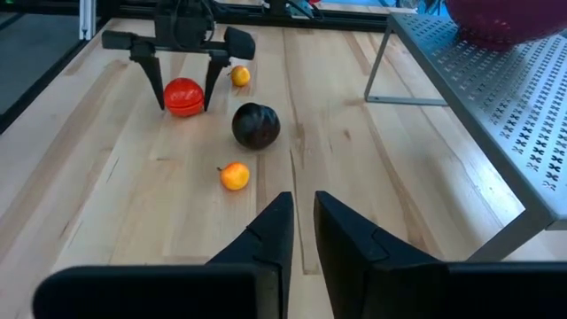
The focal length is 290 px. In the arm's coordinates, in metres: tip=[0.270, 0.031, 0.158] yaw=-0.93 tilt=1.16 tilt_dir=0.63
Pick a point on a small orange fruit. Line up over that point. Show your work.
Small orange fruit: at (235, 174)
Spot straight below the gripper: below the image
Offset right in the image: about -0.058 m
Offset up in the image: about 0.150 m
Image right, in the arm's axes = (cos(yaw), sin(yaw)) = (cos(-0.93), sin(-0.93)) = (0.598, -0.802)
Image up, in the arm's axes = (-sin(yaw), cos(yaw)) = (0.802, 0.598)
Move = offset right * image right + offset up * image up = -0.058 * (0.598, -0.802) + 0.150 * (0.802, 0.598) = (0.086, 0.136) m
New position = tip + move = (0.270, 0.031) + (0.086, 0.136) = (0.356, 0.167) m
Distance to move = sqrt(0.086^2 + 0.136^2) = 0.161 m
Already lined up (within 0.02 m)? 0.161 >= 0.02, so no
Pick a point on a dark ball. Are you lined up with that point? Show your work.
Dark ball: at (254, 120)
Spot straight below the gripper: below the image
Offset right in the image: about -0.040 m
Offset up in the image: about 0.213 m
Image right, in the arm's axes = (cos(yaw), sin(yaw)) = (cos(-0.93), sin(-0.93)) = (0.598, -0.802)
Image up, in the arm's axes = (-sin(yaw), cos(yaw)) = (0.802, 0.598)
Move = offset right * image right + offset up * image up = -0.040 * (0.598, -0.802) + 0.213 * (0.802, 0.598) = (0.147, 0.159) m
New position = tip + move = (0.270, 0.031) + (0.147, 0.159) = (0.417, 0.190) m
Distance to move = sqrt(0.147^2 + 0.159^2) = 0.217 m
Lined up (within 0.02 m)? 0.217 >= 0.02, so no
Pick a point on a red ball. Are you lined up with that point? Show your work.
Red ball: at (183, 96)
Spot straight below the gripper: below the image
Offset right in the image: about -0.138 m
Offset up in the image: about 0.270 m
Image right, in the arm's axes = (cos(yaw), sin(yaw)) = (cos(-0.93), sin(-0.93)) = (0.598, -0.802)
Image up, in the arm's axes = (-sin(yaw), cos(yaw)) = (0.802, 0.598)
Move = offset right * image right + offset up * image up = -0.138 * (0.598, -0.802) + 0.270 * (0.802, 0.598) = (0.134, 0.272) m
New position = tip + move = (0.270, 0.031) + (0.134, 0.272) = (0.404, 0.303) m
Distance to move = sqrt(0.134^2 + 0.272^2) = 0.303 m
Lined up (within 0.02 m)? 0.303 >= 0.02, so no
